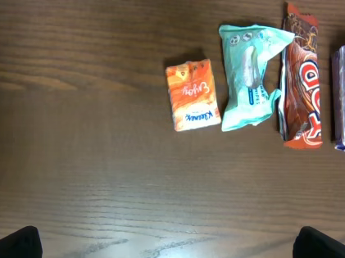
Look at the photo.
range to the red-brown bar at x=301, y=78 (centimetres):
29.6
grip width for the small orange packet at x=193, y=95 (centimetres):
5.1
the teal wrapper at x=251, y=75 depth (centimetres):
28.7
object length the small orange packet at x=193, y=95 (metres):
0.076
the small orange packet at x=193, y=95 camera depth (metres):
0.291
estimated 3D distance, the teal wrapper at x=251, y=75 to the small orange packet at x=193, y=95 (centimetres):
6.5
